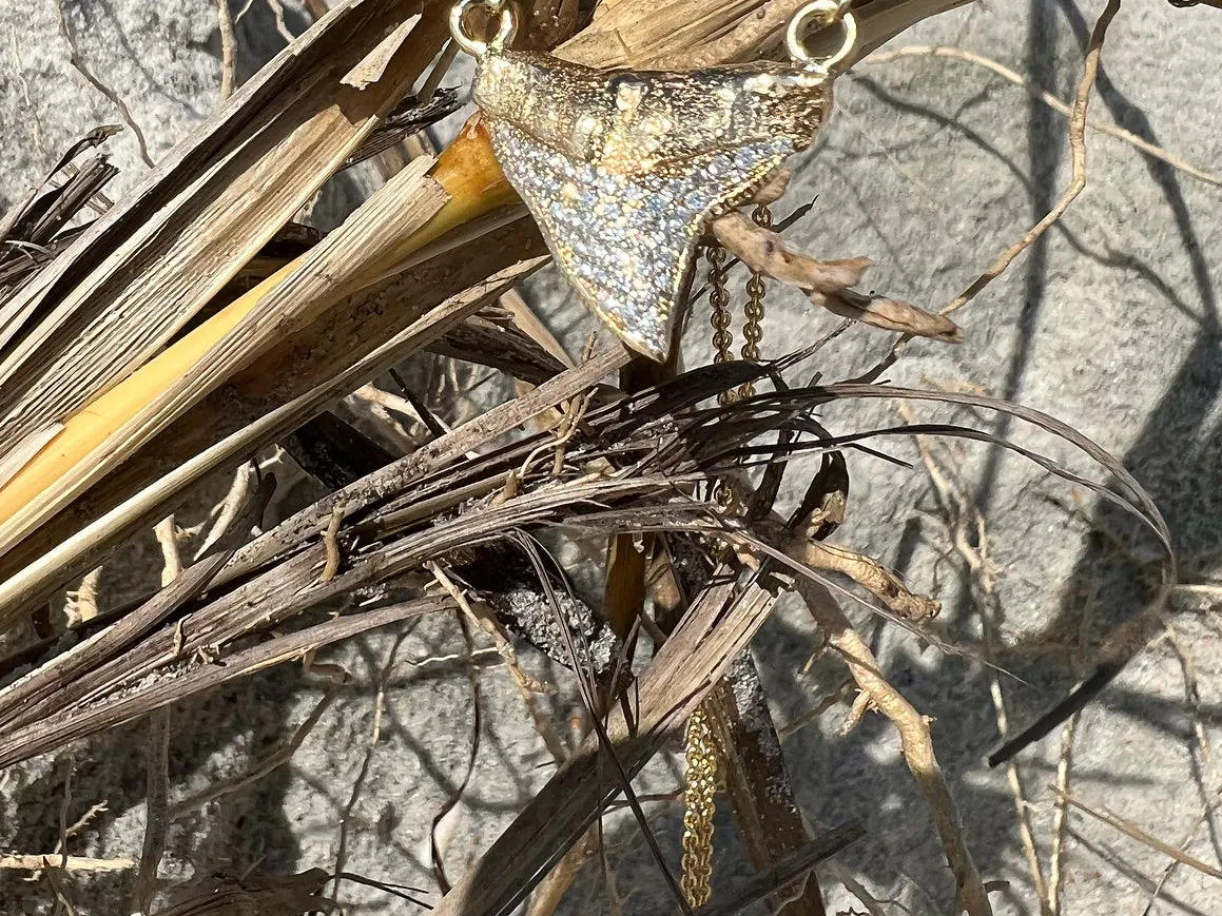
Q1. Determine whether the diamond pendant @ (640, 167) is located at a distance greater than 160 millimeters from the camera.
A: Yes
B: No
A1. B: No

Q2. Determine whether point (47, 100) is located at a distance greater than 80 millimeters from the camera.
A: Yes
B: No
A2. A: Yes

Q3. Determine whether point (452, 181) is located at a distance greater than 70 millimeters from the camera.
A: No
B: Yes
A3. B: Yes

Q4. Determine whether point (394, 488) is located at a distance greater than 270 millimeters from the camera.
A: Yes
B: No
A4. B: No

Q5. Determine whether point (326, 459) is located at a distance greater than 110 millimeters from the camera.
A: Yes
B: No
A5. A: Yes

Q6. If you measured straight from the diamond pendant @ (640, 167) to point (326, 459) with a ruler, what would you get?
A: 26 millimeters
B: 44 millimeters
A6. B: 44 millimeters

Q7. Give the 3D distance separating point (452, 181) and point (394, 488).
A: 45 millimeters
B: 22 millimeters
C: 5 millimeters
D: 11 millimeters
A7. B: 22 millimeters

